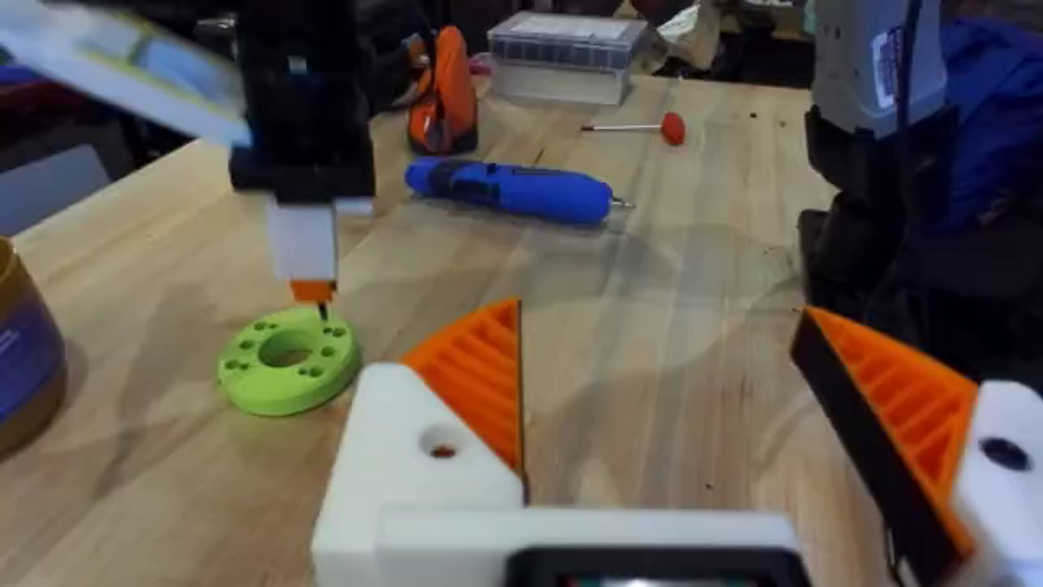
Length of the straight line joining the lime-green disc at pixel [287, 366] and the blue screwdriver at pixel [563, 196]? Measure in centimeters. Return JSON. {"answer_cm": 27}
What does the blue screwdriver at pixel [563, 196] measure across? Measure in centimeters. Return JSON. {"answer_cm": 4}
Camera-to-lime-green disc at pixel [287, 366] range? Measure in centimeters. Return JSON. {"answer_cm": 41}
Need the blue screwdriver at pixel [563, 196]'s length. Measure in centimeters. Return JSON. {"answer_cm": 23}
